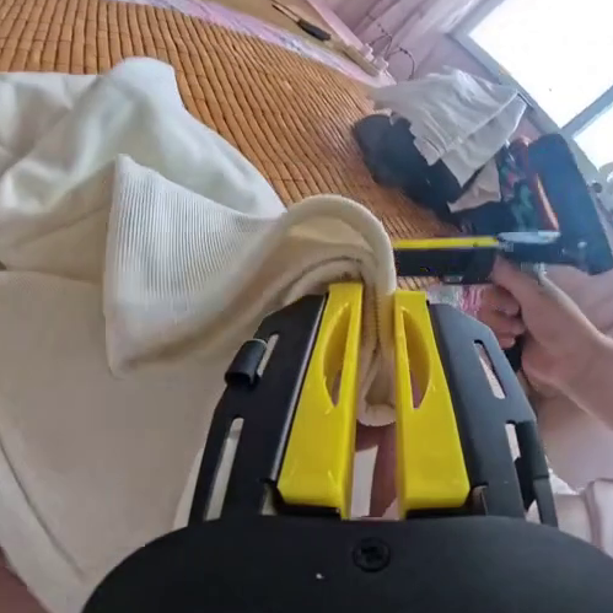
**Question:** How far off is the surface at (238, 461) from whoever took this picture? Reply in plain English.
**Answer:** Estimated at 0.071 metres.

**Question:** How far off is the surface at (458, 420) from whoever took this picture? Reply in plain English.
**Answer:** Estimated at 0.071 metres.

**Question:** How far off is the surface at (501, 50) from whoever took this picture? Reply in plain English.
**Answer:** Estimated at 1.471 metres.

**Question:** How far off is the surface at (171, 53) from whoever took this picture? Reply in plain English.
**Answer:** Estimated at 0.545 metres.

**Question:** How far off is the surface at (602, 310) from whoever took this picture? Reply in plain English.
**Answer:** Estimated at 1.294 metres.

